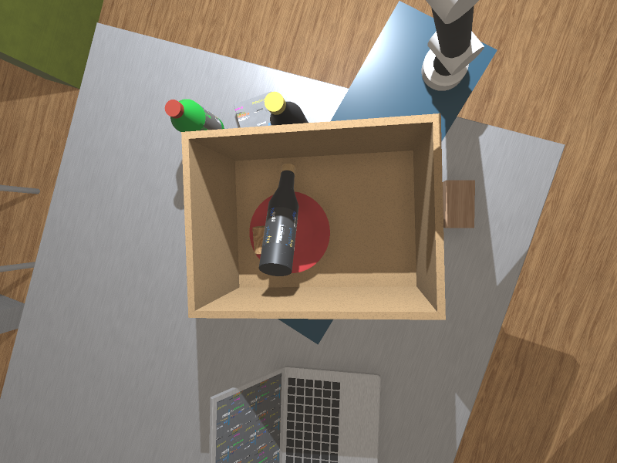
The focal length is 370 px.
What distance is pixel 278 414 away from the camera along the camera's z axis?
2.579ft

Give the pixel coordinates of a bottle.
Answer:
(191,116)

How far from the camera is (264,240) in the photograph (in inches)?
26.76

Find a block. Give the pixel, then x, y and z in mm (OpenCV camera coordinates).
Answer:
(459, 204), at (281, -51, 692)

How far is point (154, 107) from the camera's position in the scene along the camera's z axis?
83.8cm

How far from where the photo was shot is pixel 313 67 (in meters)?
1.721

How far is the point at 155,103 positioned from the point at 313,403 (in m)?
0.746

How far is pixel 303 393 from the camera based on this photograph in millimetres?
790

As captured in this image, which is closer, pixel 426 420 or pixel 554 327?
pixel 426 420

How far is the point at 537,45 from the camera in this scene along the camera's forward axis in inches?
62.15

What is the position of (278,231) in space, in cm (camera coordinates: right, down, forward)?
(-5.4, -0.1, 67.3)

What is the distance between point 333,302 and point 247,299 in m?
0.159

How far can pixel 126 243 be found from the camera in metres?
0.856

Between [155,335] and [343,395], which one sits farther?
[155,335]

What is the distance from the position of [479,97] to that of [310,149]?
124.7 cm

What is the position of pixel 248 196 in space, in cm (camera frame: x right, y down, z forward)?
(-13.0, -7.6, 80.7)

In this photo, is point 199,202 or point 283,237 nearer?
point 199,202

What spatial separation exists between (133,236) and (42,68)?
135.4cm

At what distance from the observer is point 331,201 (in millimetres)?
780
